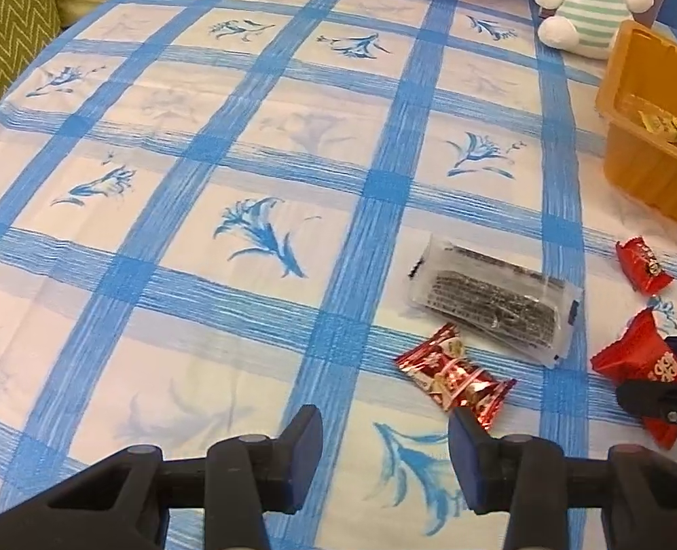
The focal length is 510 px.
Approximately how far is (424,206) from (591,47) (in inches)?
11.99

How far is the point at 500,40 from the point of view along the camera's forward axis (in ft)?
1.483

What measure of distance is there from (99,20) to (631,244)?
53.0 cm

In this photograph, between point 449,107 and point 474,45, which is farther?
point 474,45

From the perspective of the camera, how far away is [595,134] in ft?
1.202

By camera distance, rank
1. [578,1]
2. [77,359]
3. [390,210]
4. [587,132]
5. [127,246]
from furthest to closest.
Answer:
[578,1], [587,132], [390,210], [127,246], [77,359]

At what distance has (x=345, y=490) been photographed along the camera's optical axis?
0.202m

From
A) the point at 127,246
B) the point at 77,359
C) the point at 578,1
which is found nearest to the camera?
the point at 77,359

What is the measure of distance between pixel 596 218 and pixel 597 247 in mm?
27

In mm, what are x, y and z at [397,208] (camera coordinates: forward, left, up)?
(302, -35, 40)

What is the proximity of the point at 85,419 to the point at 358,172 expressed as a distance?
8.52 inches

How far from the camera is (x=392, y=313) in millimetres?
257

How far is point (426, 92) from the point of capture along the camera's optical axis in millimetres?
379

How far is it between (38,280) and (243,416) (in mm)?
149

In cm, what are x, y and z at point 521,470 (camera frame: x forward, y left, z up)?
(8.2, -3.2, -3.5)

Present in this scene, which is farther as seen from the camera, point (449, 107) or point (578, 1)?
point (578, 1)

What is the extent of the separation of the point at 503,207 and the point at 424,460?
0.173 meters

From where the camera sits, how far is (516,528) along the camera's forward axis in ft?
0.212

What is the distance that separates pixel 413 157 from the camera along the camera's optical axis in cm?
33.1

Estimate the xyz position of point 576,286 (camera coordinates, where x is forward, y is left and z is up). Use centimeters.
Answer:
(25.0, -12.7, -0.6)

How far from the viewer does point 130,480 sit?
0.080 m

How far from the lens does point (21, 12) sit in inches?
34.29

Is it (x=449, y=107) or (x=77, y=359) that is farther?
(x=449, y=107)
